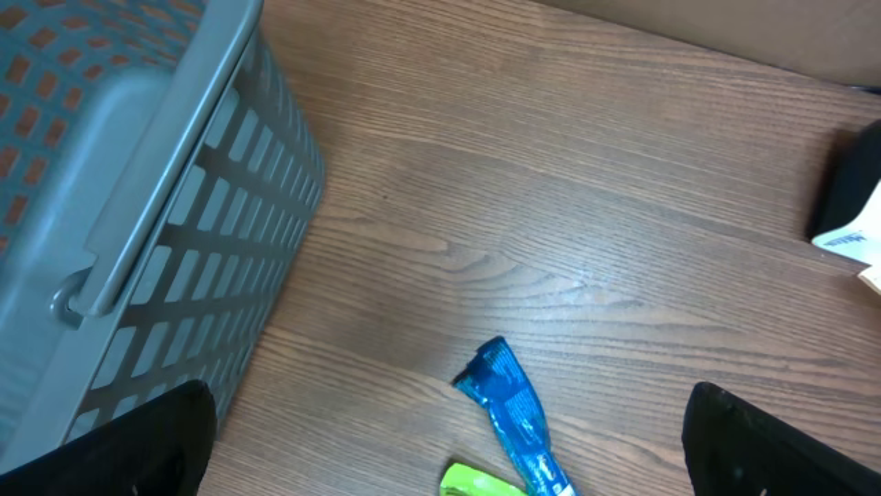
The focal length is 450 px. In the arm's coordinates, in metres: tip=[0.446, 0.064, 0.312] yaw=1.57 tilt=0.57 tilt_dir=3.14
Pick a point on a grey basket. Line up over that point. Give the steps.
Grey basket: pixel (163, 167)
Where the gripper would land: (440, 326)
Offset right in the image ≈ -0.094 m
Offset up in the image ≈ 0.067 m
Image right, in the arm's axes = (cos(yaw), sin(yaw)) = (cos(1.57), sin(1.57)) = (0.001, 1.000)
Image up, in the arm's axes = (-sin(yaw), cos(yaw)) = (-1.000, 0.001)
Move = offset right × image right + offset up × image up = -0.094 × (0.001, 1.000) + 0.067 × (-1.000, 0.001) = (-0.067, -0.094) m
New position = tip + move = (0.446, 0.064) + (-0.067, -0.094) = (0.379, -0.030) m
Distance to move = √((-0.067)² + (-0.094)²) = 0.115 m
Already lined up (within 0.02 m)? 0.115 ≥ 0.02, so no
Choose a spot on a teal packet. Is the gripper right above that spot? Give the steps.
Teal packet: pixel (493, 383)
Where the gripper would land: (440, 326)
Offset right in the image ≈ 0.046 m
Offset up in the image ≈ -0.045 m
Image right, in the arm's axes = (cos(yaw), sin(yaw)) = (cos(1.57), sin(1.57)) = (0.001, 1.000)
Image up, in the arm's axes = (-sin(yaw), cos(yaw)) = (-1.000, 0.001)
Move = offset right × image right + offset up × image up = 0.046 × (0.001, 1.000) + (-0.045) × (-1.000, 0.001) = (0.045, 0.046) m
New position = tip + move = (0.446, 0.064) + (0.045, 0.046) = (0.491, 0.110) m
Distance to move = √(0.045² + 0.046²) = 0.064 m
Lined up (within 0.02 m)? 0.064 ≥ 0.02, so no
